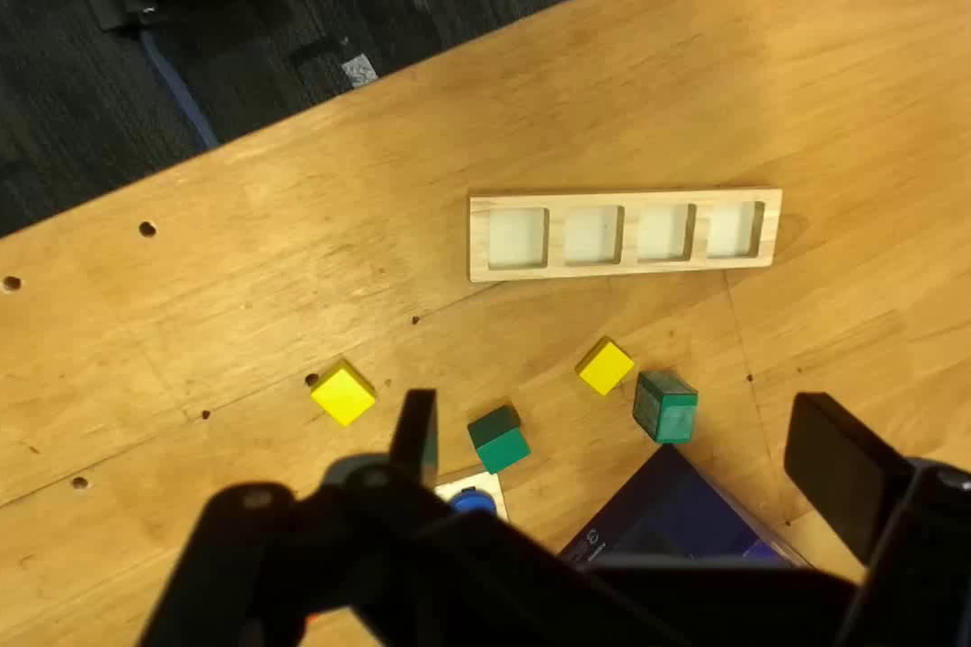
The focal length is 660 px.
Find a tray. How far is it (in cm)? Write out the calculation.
Location: (479, 238)
Endpoints: (623, 193), (627, 274)
Size in pixels = √((627 - 623)² + (274 - 193)²) = 81 px
Physical size ≈ 5.4 cm
Depth = focal length · physical size / size in pixels = 660 · 5.4 / 81 = 44.0 cm
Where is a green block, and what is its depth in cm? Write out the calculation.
Location: (666, 409)
Endpoints: (660, 444), (670, 370)
Size in pixels = √((670 - 660)² + (444 - 370)²) = 75 px
Physical size ≈ 5.4 cm
Depth = focal length · physical size / size in pixels = 660 · 5.4 / 75 = 47.5 cm
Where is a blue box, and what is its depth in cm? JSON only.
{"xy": [679, 512], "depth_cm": 44.8}
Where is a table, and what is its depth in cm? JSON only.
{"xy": [859, 305], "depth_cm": 49.8}
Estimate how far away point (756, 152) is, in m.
0.440
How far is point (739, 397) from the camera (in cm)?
50.4
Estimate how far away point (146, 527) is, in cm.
43.7
